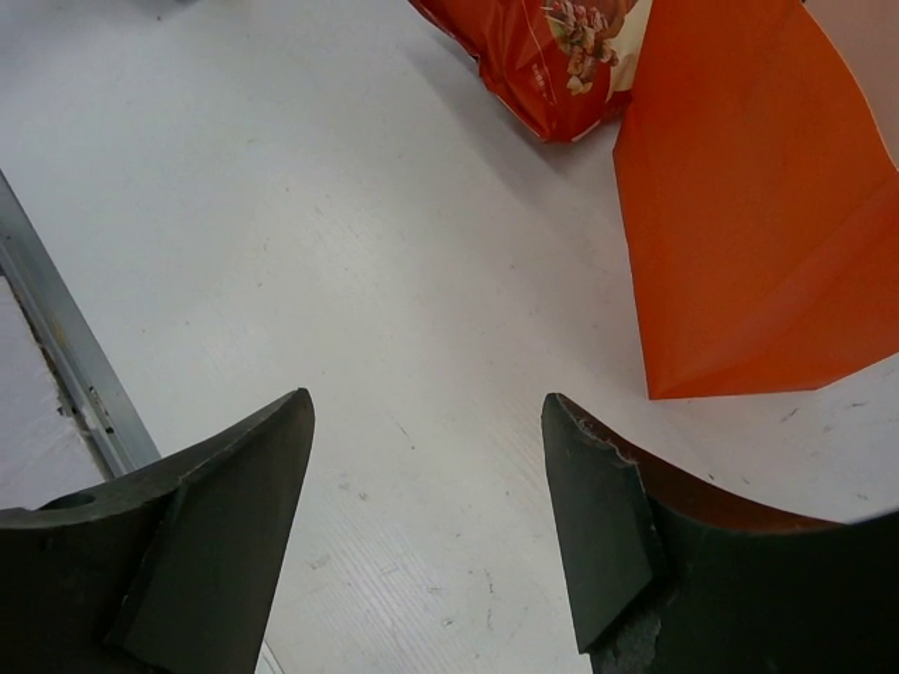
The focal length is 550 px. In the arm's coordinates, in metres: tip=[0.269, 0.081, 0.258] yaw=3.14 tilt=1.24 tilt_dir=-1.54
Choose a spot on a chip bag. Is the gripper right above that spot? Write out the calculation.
Chip bag: at (556, 59)
Going straight down, the gripper lands at: (473, 491)
Offset right in the image ≈ 0.067 m
Offset up in the image ≈ 0.284 m
Image right, in the arm's axes = (cos(yaw), sin(yaw)) = (cos(3.14), sin(3.14)) = (-1.000, 0.002)
Image up, in the arm's axes = (-sin(yaw), cos(yaw)) = (-0.002, -1.000)
Move = offset right × image right + offset up × image up = 0.067 × (-1.000, 0.002) + 0.284 × (-0.002, -1.000) = (-0.068, -0.284) m
New position = tip + move = (0.269, 0.081) + (-0.068, -0.284) = (0.201, -0.203) m
Length of the move = √((-0.068)² + (-0.284)²) = 0.292 m
Lined up (within 0.02 m)? 0.292 ≥ 0.02, so no
